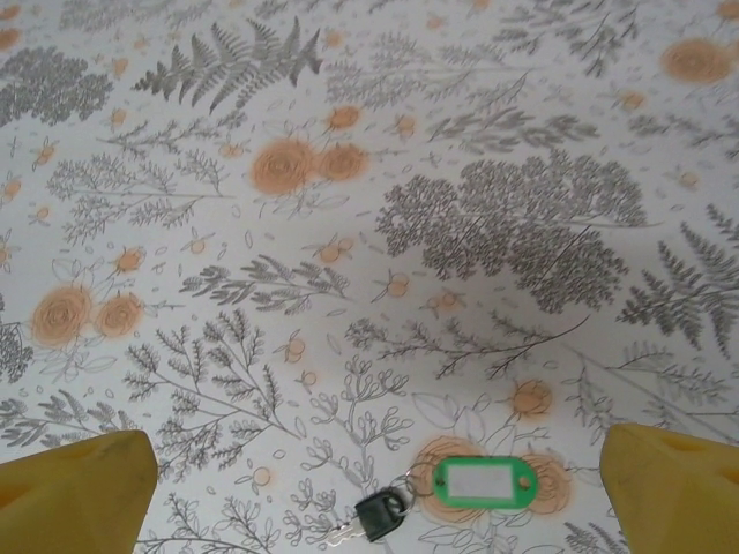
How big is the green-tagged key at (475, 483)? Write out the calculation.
Actual size ≈ 4.9 cm
Endpoints: (433, 483), (537, 483)
Size in pixels = 537 - 433 = 104 px
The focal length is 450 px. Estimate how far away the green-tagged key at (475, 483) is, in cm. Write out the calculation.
Depth = focal length × actual size / size in pixels = 450 × 4.9 / 104 = 21.2 cm
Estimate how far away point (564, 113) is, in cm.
29.4
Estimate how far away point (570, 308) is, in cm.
24.4
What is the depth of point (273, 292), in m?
0.274
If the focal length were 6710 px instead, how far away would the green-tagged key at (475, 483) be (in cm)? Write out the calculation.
Depth = focal length × actual size / size in pixels = 6710 × 4.9 / 104 = 316.1 cm
